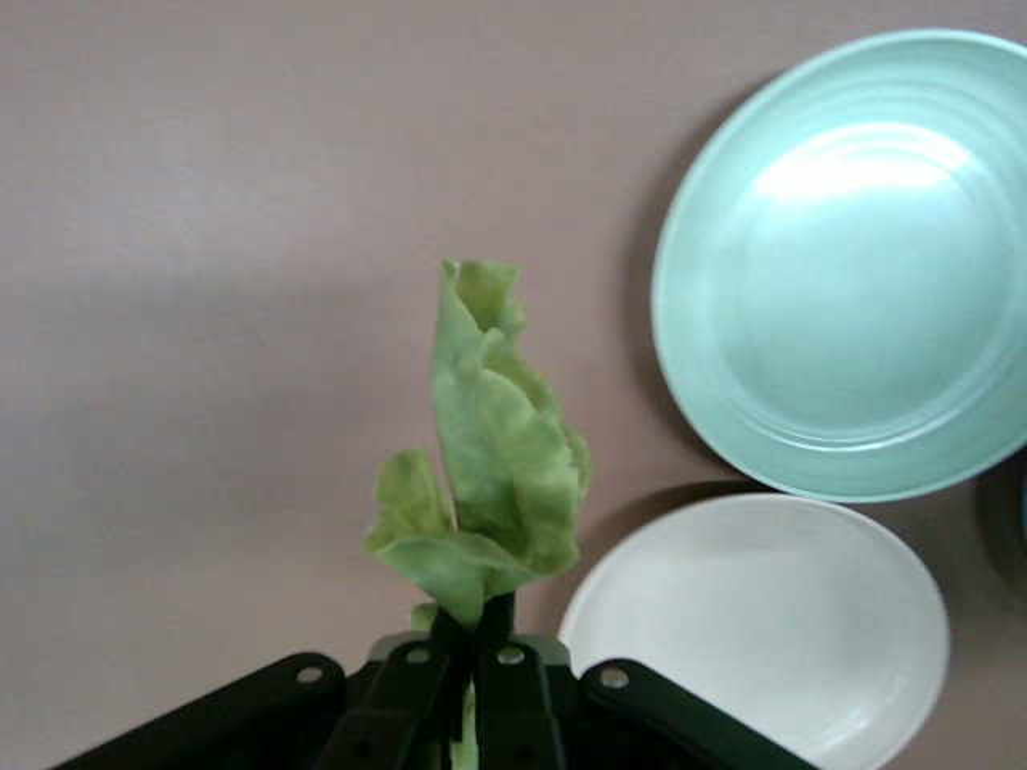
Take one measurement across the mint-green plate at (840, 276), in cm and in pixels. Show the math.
Physical span ≈ 19.4 cm
Opposite edges: (839, 48), (839, 499)
Span in pixels = 499 − 48 = 451 px
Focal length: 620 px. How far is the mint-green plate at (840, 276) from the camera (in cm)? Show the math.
Depth = focal length × physical span / span in pixels = 620 × 19.4 / 451 = 26.7 cm
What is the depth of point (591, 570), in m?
0.337
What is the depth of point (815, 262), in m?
0.280
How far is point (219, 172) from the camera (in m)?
0.282
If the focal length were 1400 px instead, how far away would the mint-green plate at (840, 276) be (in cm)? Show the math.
Depth = focal length × physical span / span in pixels = 1400 × 19.4 / 451 = 60.2 cm
